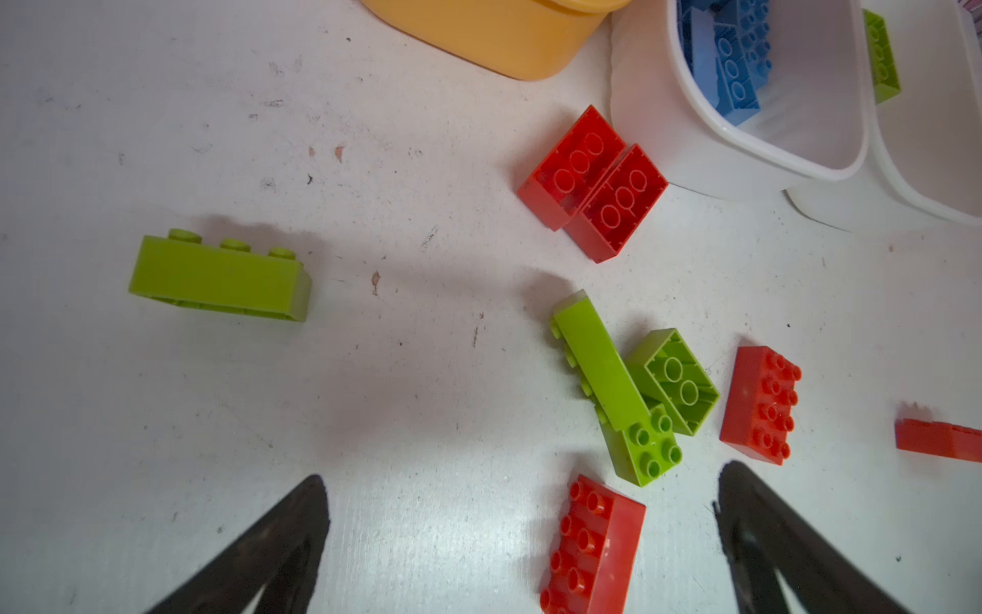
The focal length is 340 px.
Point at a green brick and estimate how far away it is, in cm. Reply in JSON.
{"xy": [185, 273], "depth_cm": 11.9}
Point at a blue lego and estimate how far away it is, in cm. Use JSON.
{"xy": [738, 107], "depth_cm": 25.3}
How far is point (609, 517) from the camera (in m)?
0.16
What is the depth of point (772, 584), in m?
0.08
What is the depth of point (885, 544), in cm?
26.5
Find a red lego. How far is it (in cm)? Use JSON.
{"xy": [591, 564], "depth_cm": 15.7}
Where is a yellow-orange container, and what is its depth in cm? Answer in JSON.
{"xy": [523, 39], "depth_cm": 17.8}
